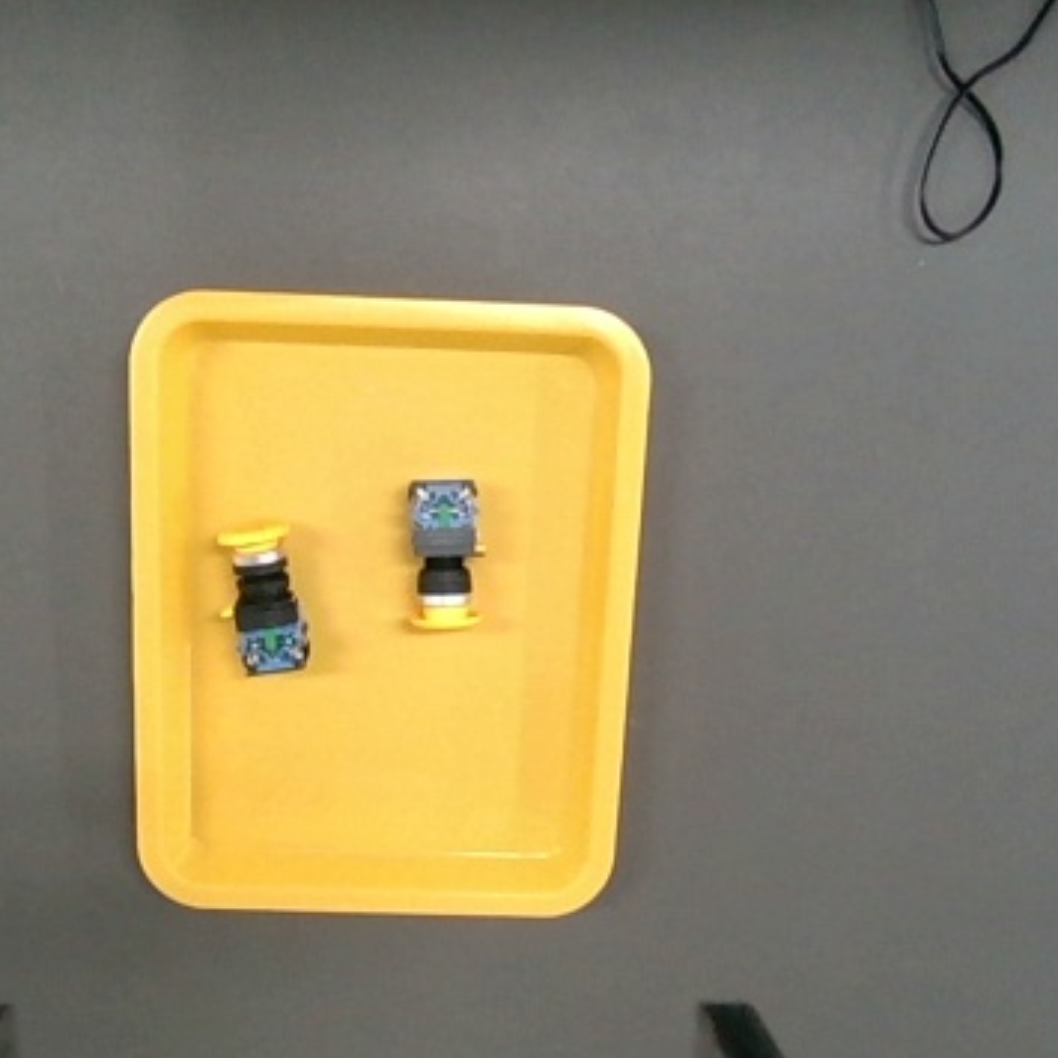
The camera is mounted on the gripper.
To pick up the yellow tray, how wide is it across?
Around 26.7cm.

